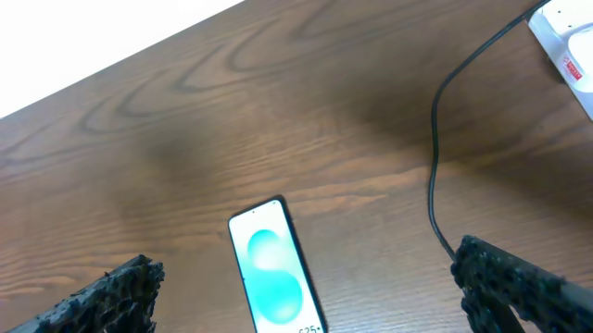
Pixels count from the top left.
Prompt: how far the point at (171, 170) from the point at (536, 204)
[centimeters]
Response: roughly 42.9 cm

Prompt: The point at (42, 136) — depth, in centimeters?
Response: roughly 54.2 cm

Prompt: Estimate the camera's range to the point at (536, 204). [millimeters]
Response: roughly 279 mm

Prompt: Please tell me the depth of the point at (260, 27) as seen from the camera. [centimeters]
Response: roughly 44.4 cm

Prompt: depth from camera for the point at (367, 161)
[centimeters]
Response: roughly 34.1 cm

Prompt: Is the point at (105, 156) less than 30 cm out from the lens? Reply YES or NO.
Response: NO

